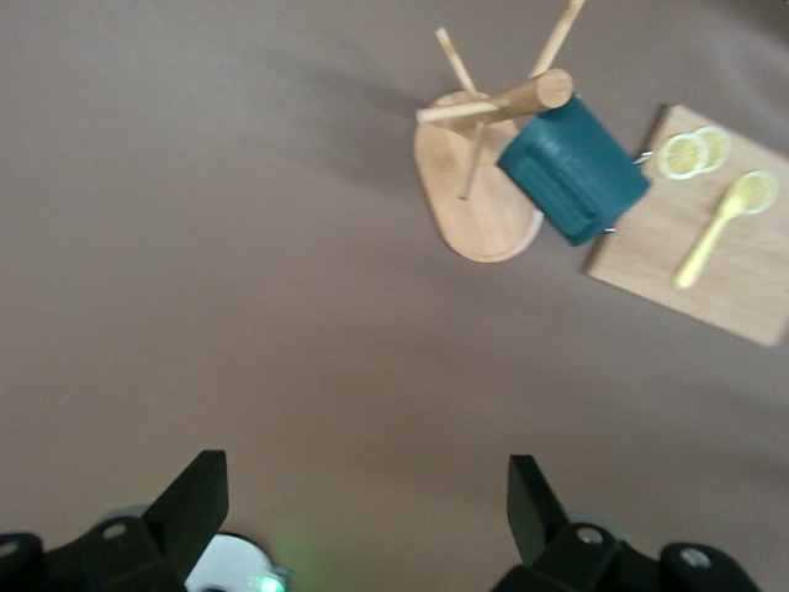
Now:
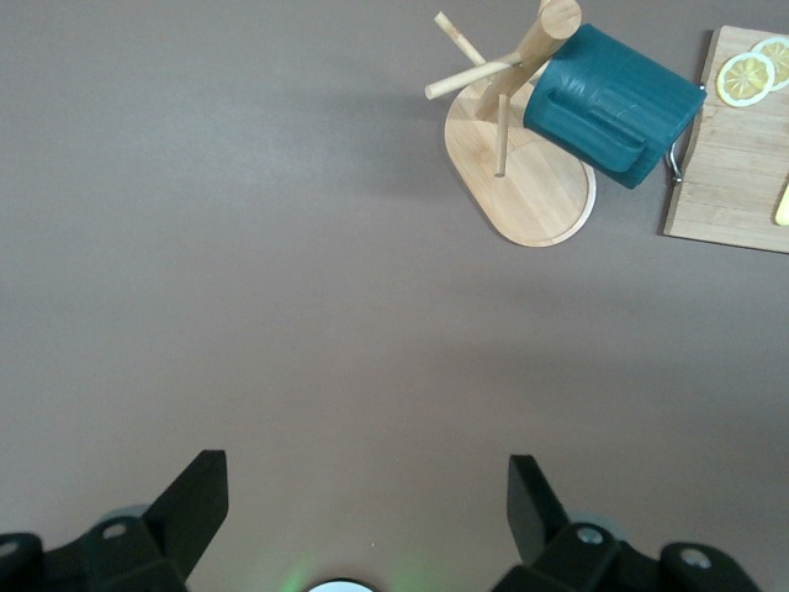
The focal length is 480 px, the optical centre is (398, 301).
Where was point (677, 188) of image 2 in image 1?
[606, 236]
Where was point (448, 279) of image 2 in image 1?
[388, 272]
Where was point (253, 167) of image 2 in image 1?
[216, 117]
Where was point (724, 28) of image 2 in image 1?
[678, 107]
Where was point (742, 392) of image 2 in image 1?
[615, 420]
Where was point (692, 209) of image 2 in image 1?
[613, 257]
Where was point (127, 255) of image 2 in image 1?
[56, 176]
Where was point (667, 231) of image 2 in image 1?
[589, 272]
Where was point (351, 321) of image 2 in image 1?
[287, 293]
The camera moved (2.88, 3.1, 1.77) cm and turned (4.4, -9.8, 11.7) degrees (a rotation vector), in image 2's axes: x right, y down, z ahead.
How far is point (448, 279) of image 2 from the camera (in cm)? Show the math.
In image 1: (388, 272)
Lens distortion: small
With the camera's turn undone = (388, 272) rotated by (-4.4, 9.8, -11.7) degrees = (468, 303)
Shift in y = 303 - 279 = 24 px
Pixels from centre = 303 - 301 = 2 px
Depth = (focal length * move down - pixels from centre * move ahead) / shift = (480 * 3.1 - 2 * 1.77) / 24 = (1488 - 3.54) / 24 = 1484.46 / 24 = 61.9 cm
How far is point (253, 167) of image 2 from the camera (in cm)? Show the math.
In image 1: (216, 117)
Lens distortion: small
With the camera's turn undone = (216, 117) rotated by (-4.4, 9.8, -11.7) degrees = (281, 196)
Shift in y = 196 - 167 = 29 px
Pixels from centre = 196 - 301 = -105 px
Depth = (focal length * move down - pixels from centre * move ahead) / shift = (480 * 3.1 - (-105) * 1.77) / 29 = (1488 - (-185.85)) / 29 = 1673.85 / 29 = 57.7 cm
